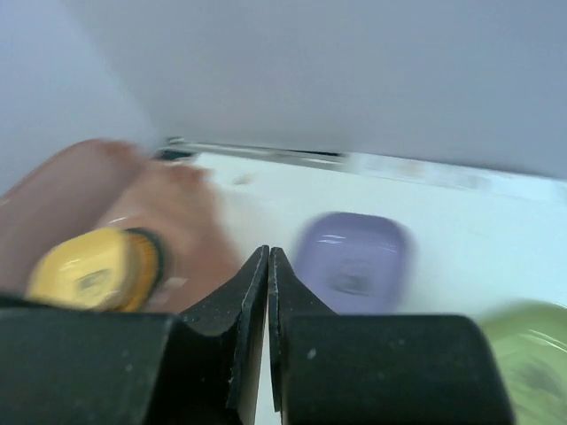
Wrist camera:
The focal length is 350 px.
Operator: Judging from the image, how far is the yellow plate at 89,270 from the green plate at 532,363?
Robot: roughly 53.8 cm
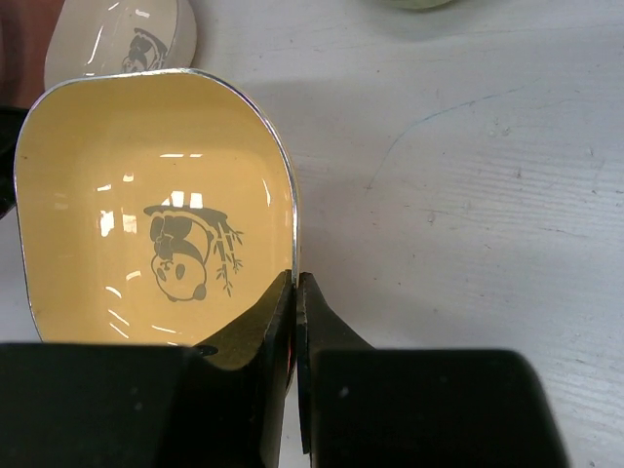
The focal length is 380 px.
Operator: Judging from the image, how far is the spot at pixel 342,327 from the yellow plate at 146,214?
Robot: roughly 13.7 cm
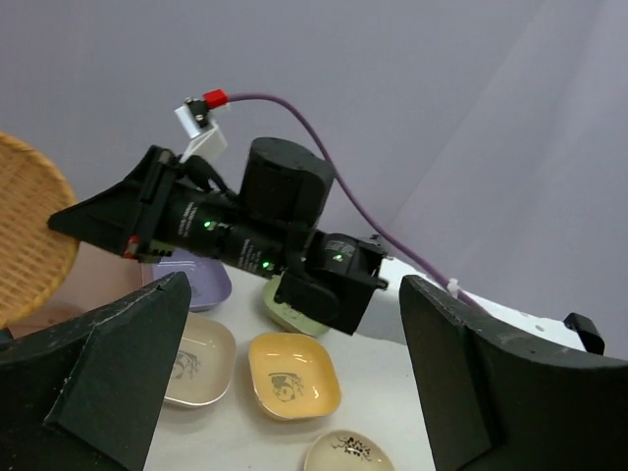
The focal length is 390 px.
Operator: Judging from the image, how far is the spot at pixel 457,77 from the spot at pixel 130,156?
Robot: roughly 71.3 cm
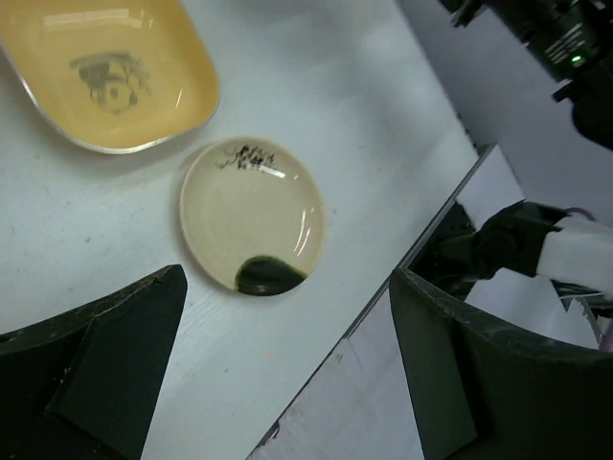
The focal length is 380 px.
Operator: Judging from the image, how far is the yellow plate at 105,72 from the gold plate at 251,216?
Robot: roughly 17.1 cm
